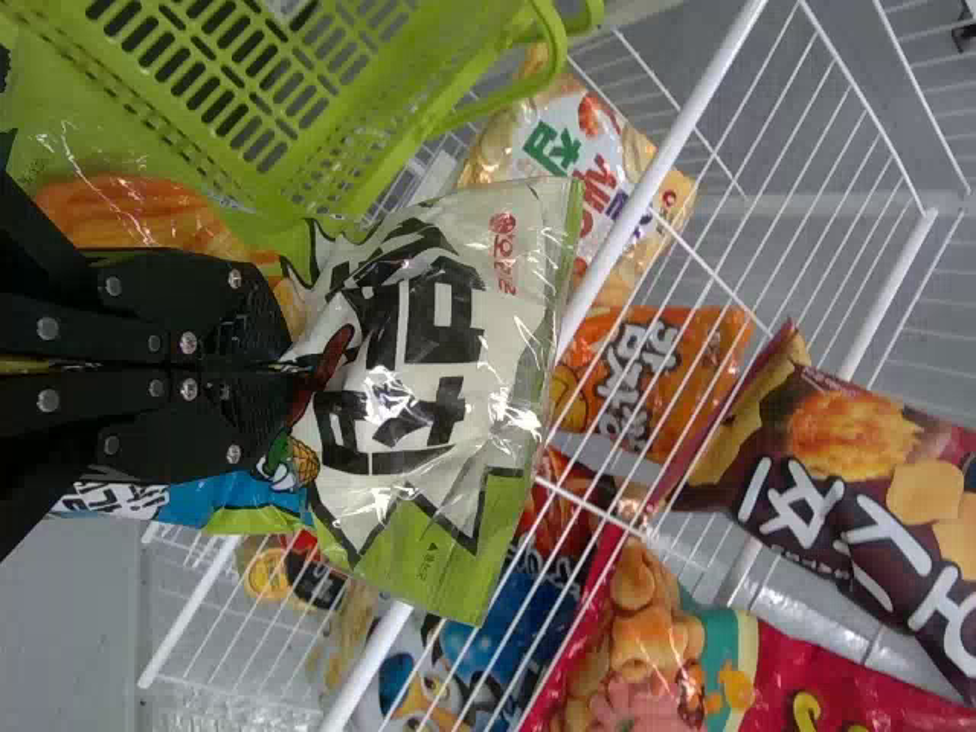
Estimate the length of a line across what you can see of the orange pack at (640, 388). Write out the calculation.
Actual size ≈ 13.7 cm
Endpoints: (621, 446), (669, 308)
Apparent size = √((669 − 621)² + (446 − 308)²) = 146 px
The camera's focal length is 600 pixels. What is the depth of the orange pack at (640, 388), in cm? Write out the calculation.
Distance = focal length × actual size / apparent size = 600 × 13.7 / 146 = 56.3 cm
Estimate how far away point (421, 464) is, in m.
0.187
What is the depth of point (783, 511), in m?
0.353
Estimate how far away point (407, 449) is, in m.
0.185
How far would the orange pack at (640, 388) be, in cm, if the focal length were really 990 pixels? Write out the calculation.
Distance = focal length × actual size / apparent size = 990 × 13.7 / 146 = 92.9 cm
